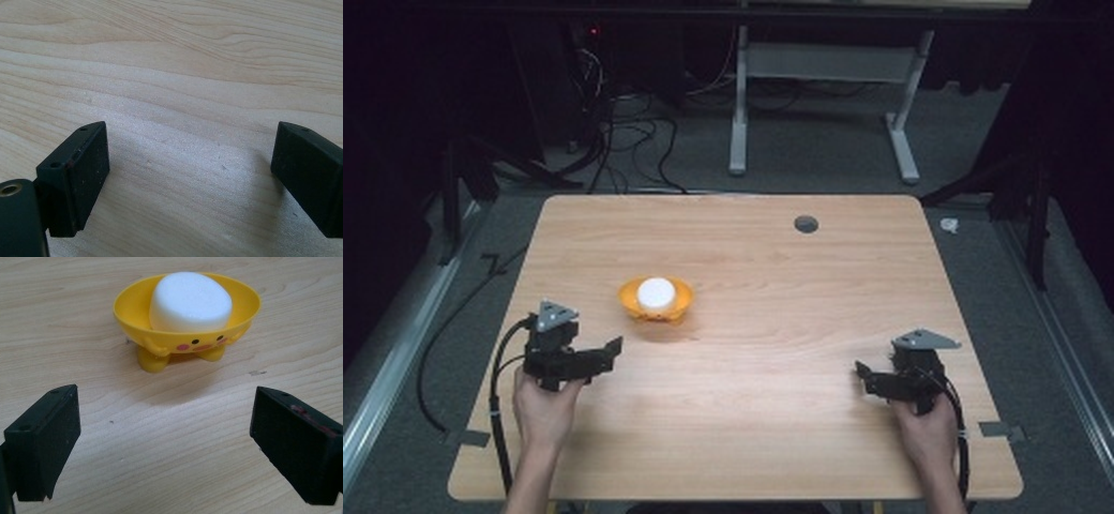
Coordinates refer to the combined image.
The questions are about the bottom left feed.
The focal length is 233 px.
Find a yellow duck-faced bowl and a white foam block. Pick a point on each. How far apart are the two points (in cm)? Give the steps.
Yellow duck-faced bowl: at (164, 340), depth ~ 17.2 cm
White foam block: at (190, 301), depth ~ 17.8 cm
Offset in the image plane ~ 3.8 cm
Depth offset = 17.8 - 17.2 = 0.6 cm
Distance = sqrt(offset in the image plane**2 + depth offset**2) = sqrt(3.8**2 + 0.6**2) = 3.8 cm
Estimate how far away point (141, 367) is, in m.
0.215
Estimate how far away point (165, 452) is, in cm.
17.7
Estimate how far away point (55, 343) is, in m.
0.224
